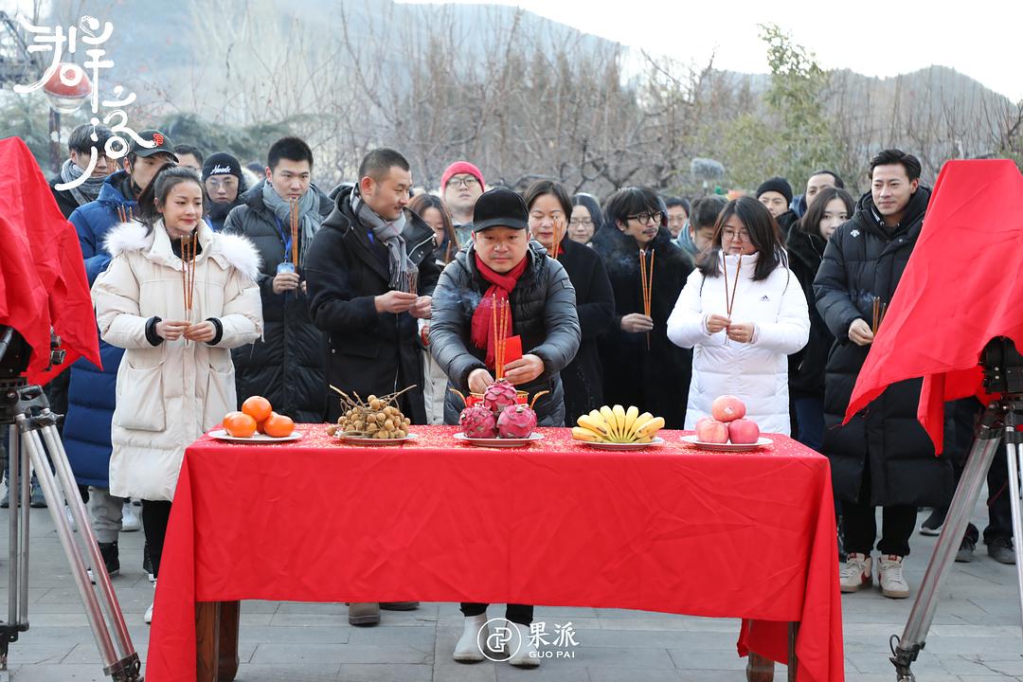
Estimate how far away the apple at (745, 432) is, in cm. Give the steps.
Opposite edges: (728, 432), (759, 432)
Real size ≈ 10.3 cm
Size in the image = 759 - 728 = 31 px
Focal length ≈ 1110 px
Depth = focal length * real size / size in the image = 1110 * 10.3 / 31 = 368.8 cm
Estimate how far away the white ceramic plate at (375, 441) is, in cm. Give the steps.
Opposite edges: (336, 441), (416, 440)
Real size ≈ 26.2 cm
Size in the image = sqrt((416 - 336)^2 + (441 - 440)^2) = 80 px
Depth = focal length * real size / size in the image = 1110 * 26.2 / 80 = 363.5 cm
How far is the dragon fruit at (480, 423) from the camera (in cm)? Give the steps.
Opposite edges: (459, 421), (496, 421)
Real size ≈ 12.1 cm
Size in the image = 496 - 459 = 37 px
Depth = focal length * real size / size in the image = 1110 * 12.1 / 37 = 363.0 cm
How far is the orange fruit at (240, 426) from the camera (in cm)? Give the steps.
Opposite edges: (223, 424), (257, 424)
Real size ≈ 11.1 cm
Size in the image = 257 - 223 = 34 px
Depth = focal length * real size / size in the image = 1110 * 11.1 / 34 = 362.4 cm
